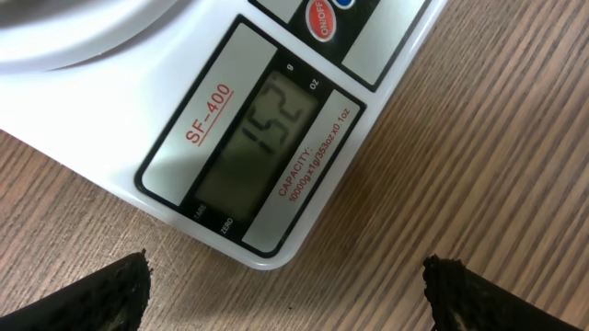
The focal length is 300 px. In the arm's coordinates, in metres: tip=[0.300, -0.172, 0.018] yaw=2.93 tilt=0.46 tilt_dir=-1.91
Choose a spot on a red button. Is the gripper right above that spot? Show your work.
Red button: pixel (319, 14)
Spot straight below the gripper: (290, 258)
Gap right in the image ~ 0.010 m
Gap up in the image ~ 0.088 m
Image right, in the arm's axes = (cos(yaw), sin(yaw)) = (cos(2.93), sin(2.93)) = (-0.978, 0.210)
Image up, in the arm's axes = (-sin(yaw), cos(yaw)) = (-0.210, -0.978)
Move = gap right * image right + gap up * image up = 0.010 * (-0.978, 0.210) + 0.088 * (-0.210, -0.978) = (-0.028, -0.084) m
New position = tip + move = (0.300, -0.172) + (-0.028, -0.084) = (0.272, -0.256) m
Distance to move = sqrt((-0.028)**2 + (-0.084)**2) = 0.089 m
Lined up (within 0.02 m)? 0.089 >= 0.02, so no
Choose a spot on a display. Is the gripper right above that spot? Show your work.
Display: pixel (281, 113)
Spot straight below the gripper: (290, 258)
Gap right in the image ~ -0.004 m
Gap up in the image ~ 0.052 m
Image right, in the arm's axes = (cos(yaw), sin(yaw)) = (cos(2.93), sin(2.93)) = (-0.978, 0.210)
Image up, in the arm's axes = (-sin(yaw), cos(yaw)) = (-0.210, -0.978)
Move = gap right * image right + gap up * image up = -0.004 * (-0.978, 0.210) + 0.052 * (-0.210, -0.978) = (-0.007, -0.052) m
New position = tip + move = (0.300, -0.172) + (-0.007, -0.052) = (0.293, -0.224) m
Distance to move = sqrt((-0.007)**2 + (-0.052)**2) = 0.052 m
Lined up (within 0.02 m)? 0.052 >= 0.02, so no
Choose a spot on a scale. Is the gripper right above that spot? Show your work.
Scale: pixel (213, 119)
Spot straight below the gripper: (290, 258)
Gap right in the image ~ -0.027 m
Gap up in the image ~ 0.049 m
Image right, in the arm's axes = (cos(yaw), sin(yaw)) = (cos(2.93), sin(2.93)) = (-0.978, 0.210)
Image up, in the arm's axes = (-sin(yaw), cos(yaw)) = (-0.210, -0.978)
Move = gap right * image right + gap up * image up = -0.027 * (-0.978, 0.210) + 0.049 * (-0.210, -0.978) = (0.016, -0.054) m
New position = tip + move = (0.300, -0.172) + (0.016, -0.054) = (0.316, -0.226) m
Distance to move = sqrt(0.016**2 + (-0.054)**2) = 0.056 m
Lined up (within 0.02 m)? 0.056 >= 0.02, so no
